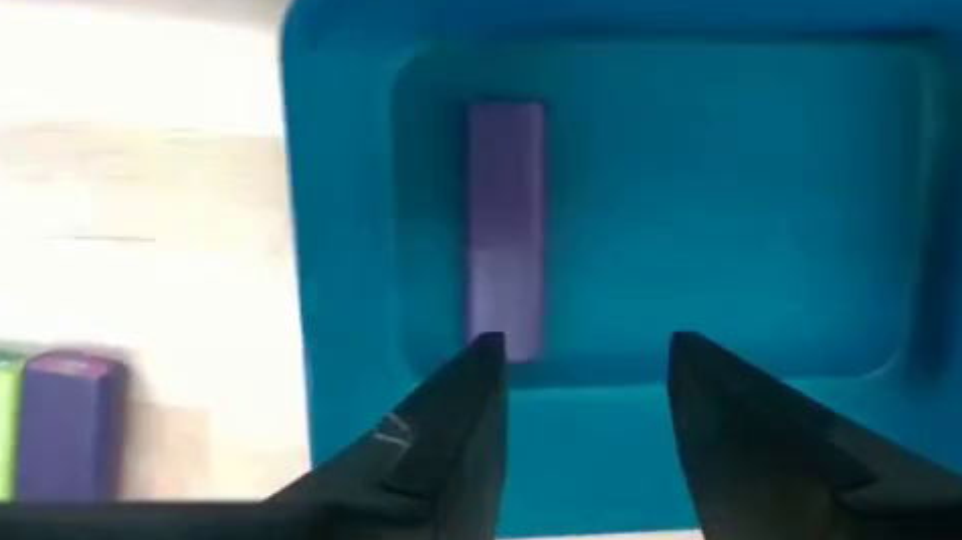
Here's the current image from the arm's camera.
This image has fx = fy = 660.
With respect to the dark purple block seen at (73,381), does a leftward slide of the gripper in the camera image move it toward it or away from it? toward it
Laying a cloth over one half of the frame, right or left, which half leaves the part of the blue tray seen at (851,134) covered? right
